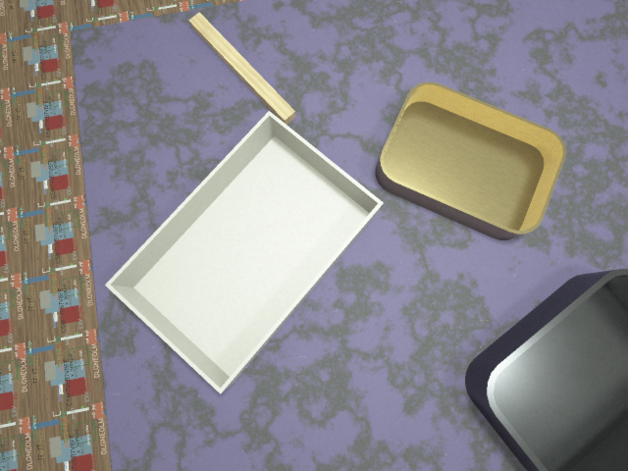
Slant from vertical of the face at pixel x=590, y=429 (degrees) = 90°
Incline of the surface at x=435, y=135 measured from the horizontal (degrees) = 0°
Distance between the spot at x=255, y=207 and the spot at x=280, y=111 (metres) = 0.15 m
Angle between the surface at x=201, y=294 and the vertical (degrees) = 90°
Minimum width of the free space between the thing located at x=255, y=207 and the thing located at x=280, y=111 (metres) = 0.02 m
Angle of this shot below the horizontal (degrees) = 79°
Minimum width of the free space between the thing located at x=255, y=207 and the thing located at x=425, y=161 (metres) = 0.04 m
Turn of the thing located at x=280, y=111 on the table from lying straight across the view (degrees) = 48°
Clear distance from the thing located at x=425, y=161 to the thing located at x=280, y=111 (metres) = 0.14 m
